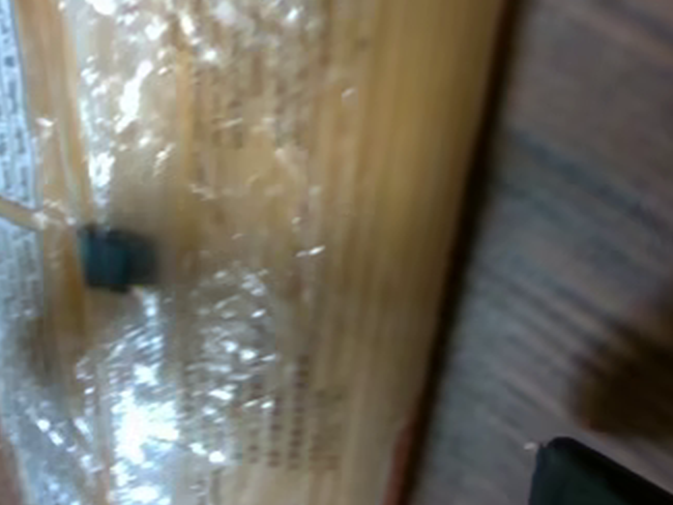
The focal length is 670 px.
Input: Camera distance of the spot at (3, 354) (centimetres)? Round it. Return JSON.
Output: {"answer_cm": 10}
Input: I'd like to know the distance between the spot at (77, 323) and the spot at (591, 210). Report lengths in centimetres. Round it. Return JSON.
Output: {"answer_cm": 7}
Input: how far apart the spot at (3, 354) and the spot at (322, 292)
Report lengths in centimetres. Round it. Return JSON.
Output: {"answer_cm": 5}
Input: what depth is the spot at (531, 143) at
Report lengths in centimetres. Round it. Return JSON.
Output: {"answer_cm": 9}
